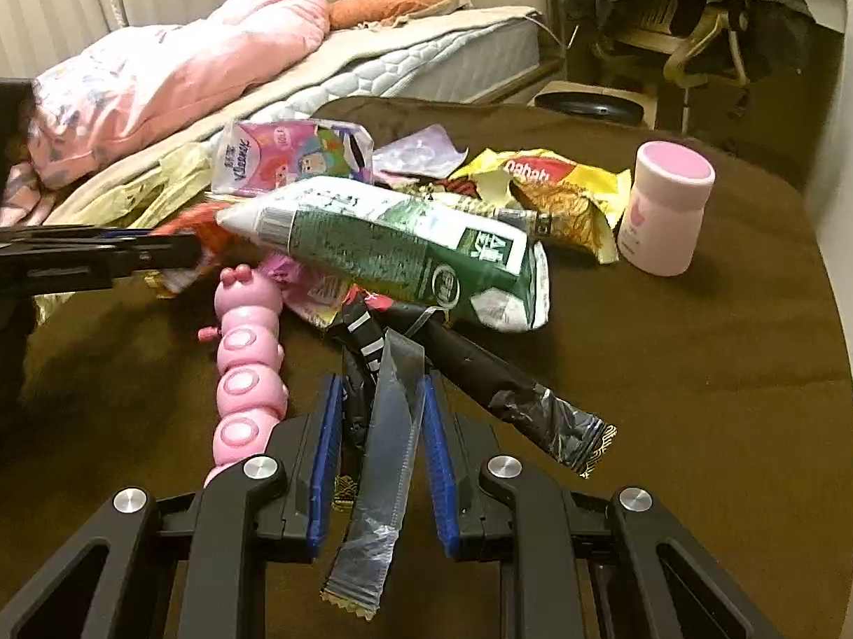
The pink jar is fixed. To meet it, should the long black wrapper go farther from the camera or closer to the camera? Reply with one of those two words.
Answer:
farther
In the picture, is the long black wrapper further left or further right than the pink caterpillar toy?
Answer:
right
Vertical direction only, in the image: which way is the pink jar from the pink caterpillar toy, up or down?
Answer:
up
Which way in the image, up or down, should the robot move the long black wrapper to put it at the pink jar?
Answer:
up
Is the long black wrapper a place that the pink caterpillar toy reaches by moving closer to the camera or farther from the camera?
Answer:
closer
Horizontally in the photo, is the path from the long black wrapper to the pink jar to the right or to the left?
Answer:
right
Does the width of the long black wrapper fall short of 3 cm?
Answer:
yes
